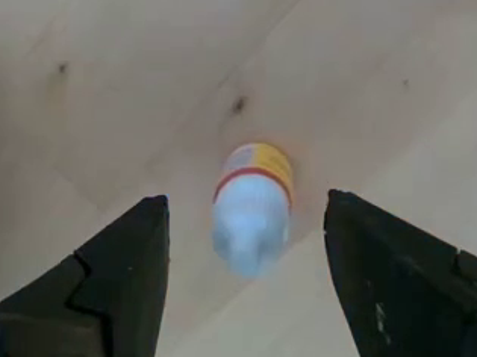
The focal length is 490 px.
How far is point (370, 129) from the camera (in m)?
0.131
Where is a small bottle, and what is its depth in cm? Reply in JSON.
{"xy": [252, 195], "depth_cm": 10.6}
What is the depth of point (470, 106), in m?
0.125
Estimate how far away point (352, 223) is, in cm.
8.9
